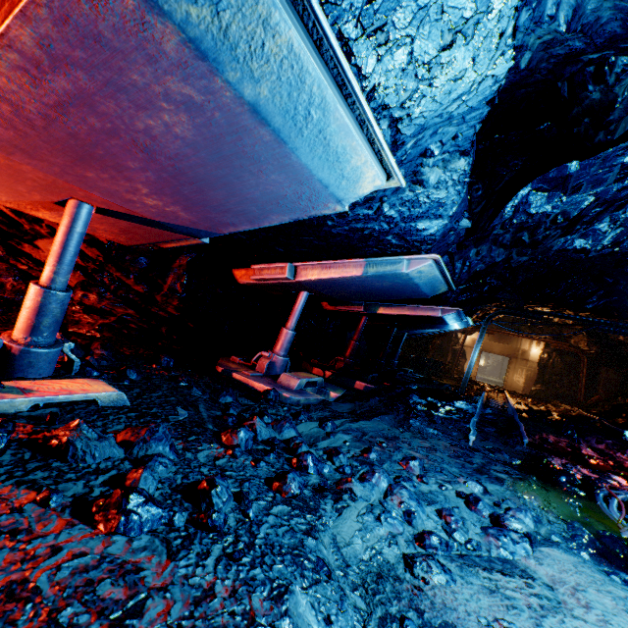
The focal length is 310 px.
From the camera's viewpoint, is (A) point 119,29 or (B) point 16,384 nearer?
(A) point 119,29

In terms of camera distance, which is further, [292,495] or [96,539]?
[292,495]

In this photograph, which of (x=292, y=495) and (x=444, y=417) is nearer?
(x=292, y=495)

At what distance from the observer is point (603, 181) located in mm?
4023

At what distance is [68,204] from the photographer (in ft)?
7.76

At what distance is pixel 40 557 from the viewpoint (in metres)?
1.10

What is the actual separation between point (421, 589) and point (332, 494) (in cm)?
78

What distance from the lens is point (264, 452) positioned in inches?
101

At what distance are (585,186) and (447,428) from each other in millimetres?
4088

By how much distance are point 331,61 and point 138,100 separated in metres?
0.83

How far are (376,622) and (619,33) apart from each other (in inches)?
189

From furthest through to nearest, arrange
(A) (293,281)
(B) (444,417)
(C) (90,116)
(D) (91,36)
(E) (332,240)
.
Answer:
(B) (444,417) → (A) (293,281) → (E) (332,240) → (C) (90,116) → (D) (91,36)

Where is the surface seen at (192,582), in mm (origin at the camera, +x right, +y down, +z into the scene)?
(-462, 1022, 1196)

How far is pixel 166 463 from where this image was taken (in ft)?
5.98

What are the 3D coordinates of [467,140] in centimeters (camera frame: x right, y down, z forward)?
(117, -132, 240)

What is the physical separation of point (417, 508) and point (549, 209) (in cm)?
438

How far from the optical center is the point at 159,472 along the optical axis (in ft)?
5.77

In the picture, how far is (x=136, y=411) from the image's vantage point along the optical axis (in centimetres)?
243

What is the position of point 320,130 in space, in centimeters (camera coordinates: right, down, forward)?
(3, -90, 154)

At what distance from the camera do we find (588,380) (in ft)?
61.8

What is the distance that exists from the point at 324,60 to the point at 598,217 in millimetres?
4883

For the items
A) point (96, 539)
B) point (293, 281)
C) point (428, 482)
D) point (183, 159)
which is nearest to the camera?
point (96, 539)

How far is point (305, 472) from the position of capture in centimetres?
247
